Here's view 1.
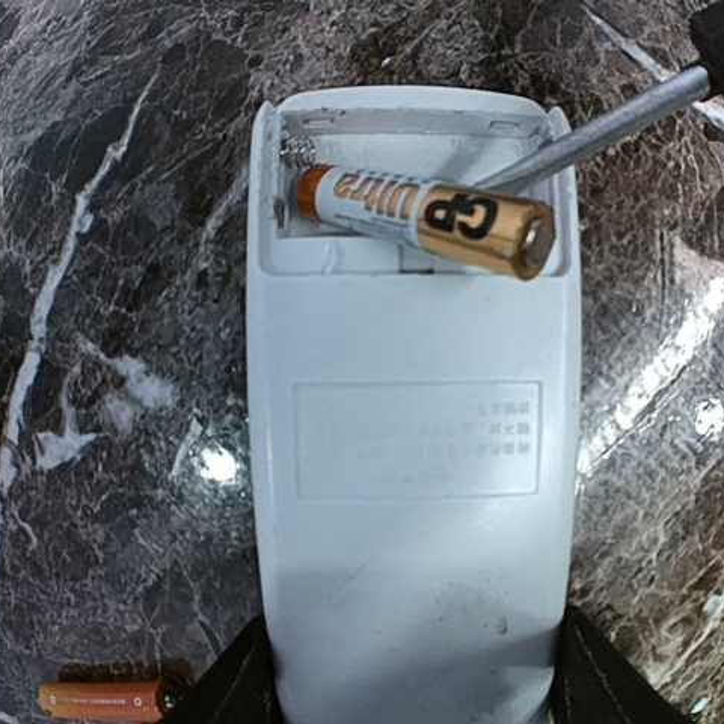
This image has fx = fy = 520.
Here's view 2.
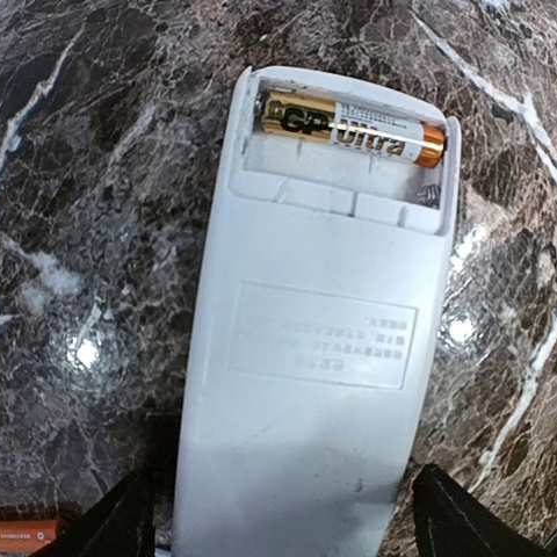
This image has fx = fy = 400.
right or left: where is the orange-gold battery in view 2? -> right
